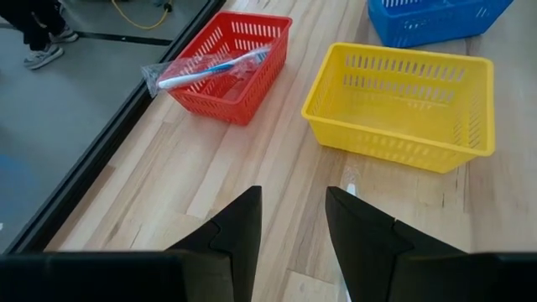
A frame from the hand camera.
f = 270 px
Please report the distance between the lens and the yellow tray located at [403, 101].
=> Approximately 12.1 in.
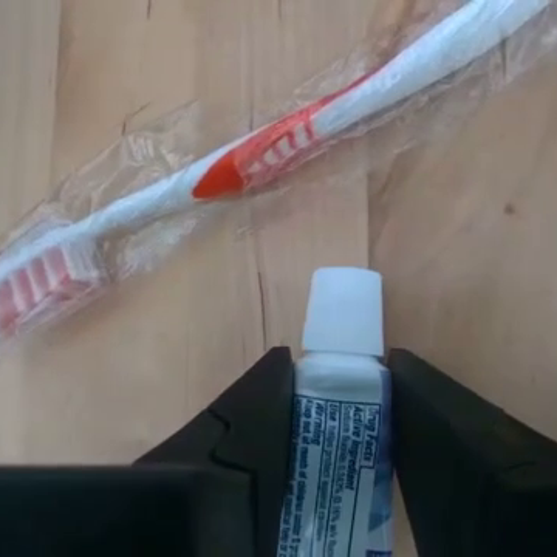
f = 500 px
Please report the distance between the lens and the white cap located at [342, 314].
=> Approximately 3.6 in.
